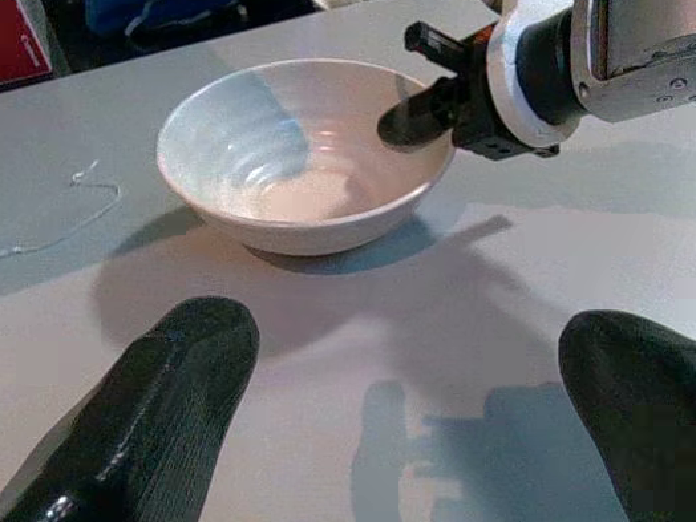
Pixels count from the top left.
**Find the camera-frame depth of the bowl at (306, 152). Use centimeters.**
36.2 cm

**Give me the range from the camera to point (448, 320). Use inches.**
10.5 in

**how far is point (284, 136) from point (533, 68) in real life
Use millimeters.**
174 mm

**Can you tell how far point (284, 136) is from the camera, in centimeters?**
35.8 cm

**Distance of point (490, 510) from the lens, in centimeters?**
19.5 cm

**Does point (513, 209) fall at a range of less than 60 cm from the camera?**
yep

